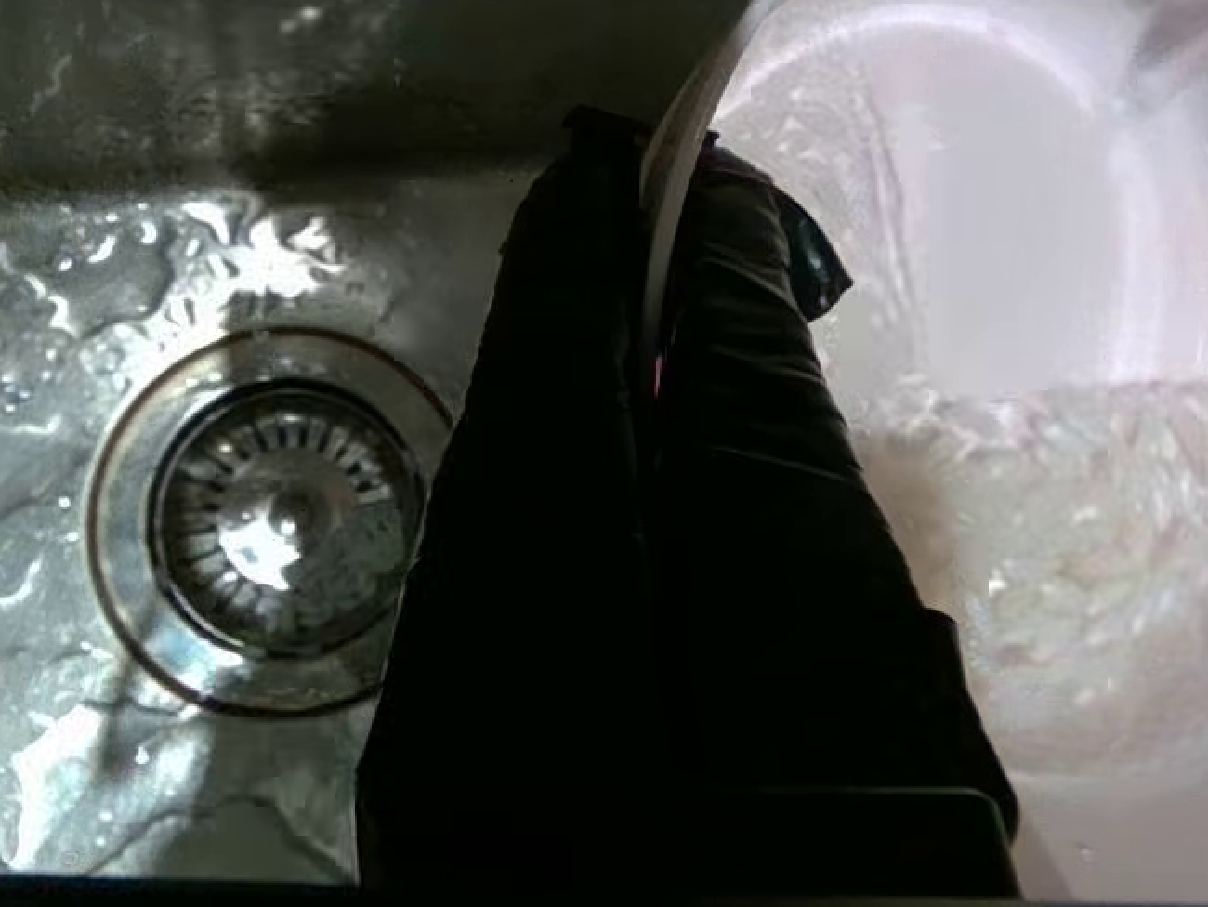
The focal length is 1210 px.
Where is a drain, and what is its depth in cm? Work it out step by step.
Location: (277, 445)
Endpoints: (202, 703), (305, 332)
Apparent size = sqrt((305 - 202)^2 + (703 - 332)^2) = 385 px
True size ≈ 11.7 cm
Distance = focal length * true size / apparent size = 1210 * 11.7 / 385 = 36.8 cm
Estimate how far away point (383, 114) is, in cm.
35.5
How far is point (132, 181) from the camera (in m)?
0.378
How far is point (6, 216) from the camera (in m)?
0.379
